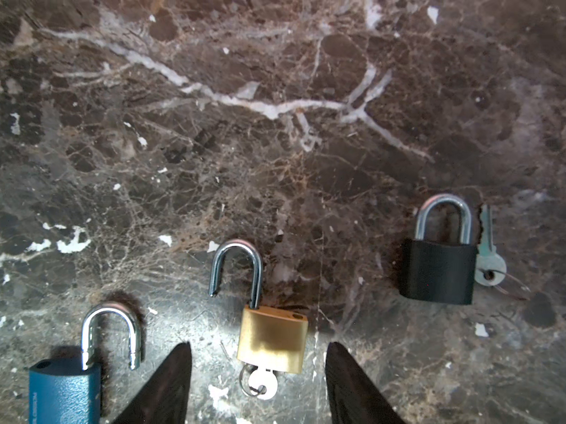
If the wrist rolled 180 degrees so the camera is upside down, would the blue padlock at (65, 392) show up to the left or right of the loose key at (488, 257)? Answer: Right
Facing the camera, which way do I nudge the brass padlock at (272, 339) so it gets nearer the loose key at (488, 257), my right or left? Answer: Left
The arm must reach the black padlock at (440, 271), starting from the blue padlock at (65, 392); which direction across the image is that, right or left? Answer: Right
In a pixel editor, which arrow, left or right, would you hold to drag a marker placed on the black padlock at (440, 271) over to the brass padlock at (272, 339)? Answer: Left
